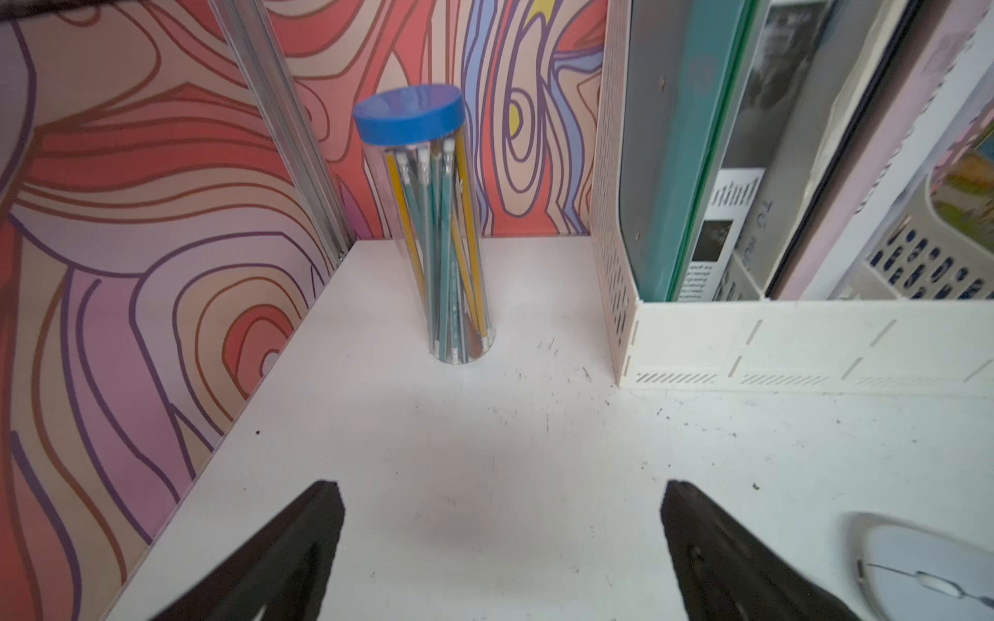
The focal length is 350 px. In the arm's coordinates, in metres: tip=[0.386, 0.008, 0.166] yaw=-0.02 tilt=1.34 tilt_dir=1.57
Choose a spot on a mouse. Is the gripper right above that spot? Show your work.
Mouse: pixel (909, 576)
Spot straight below the gripper: below the picture
Gap right in the picture ≈ 0.204 m
Gap up in the picture ≈ 0.012 m
Picture right, in the arm's axes = (cos(yaw), sin(yaw)) = (cos(-0.02), sin(-0.02)) = (1.000, -0.020)
Picture up, in the arm's axes = (-sin(yaw), cos(yaw)) = (0.020, 1.000)
Move = gap right · picture right + gap up · picture up = 0.204 · (1.000, -0.020) + 0.012 · (0.020, 1.000) = (0.204, 0.008) m
Goal = tip + move = (0.386, 0.008) + (0.204, 0.008) = (0.590, 0.016) m
Distance to move = √(0.204² + 0.008²) = 0.204 m
Lined up (within 0.02 m)? 0.204 ≥ 0.02, so no
